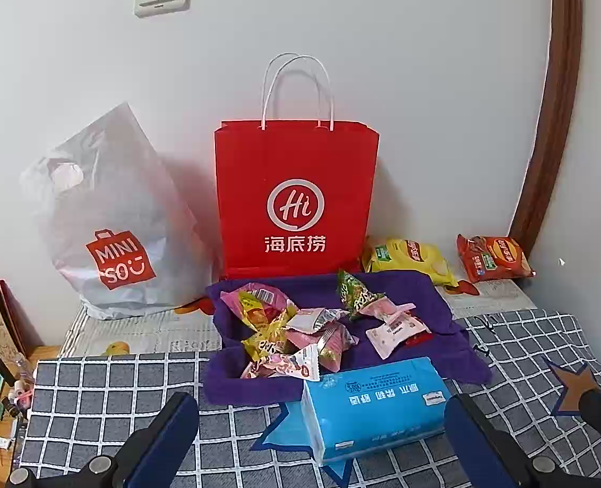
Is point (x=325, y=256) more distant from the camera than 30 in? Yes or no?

no

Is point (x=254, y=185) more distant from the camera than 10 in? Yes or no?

yes

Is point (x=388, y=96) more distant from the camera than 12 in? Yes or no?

yes

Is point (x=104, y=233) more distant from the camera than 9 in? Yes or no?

yes

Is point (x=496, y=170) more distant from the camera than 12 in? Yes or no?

yes

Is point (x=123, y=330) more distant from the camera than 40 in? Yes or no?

no

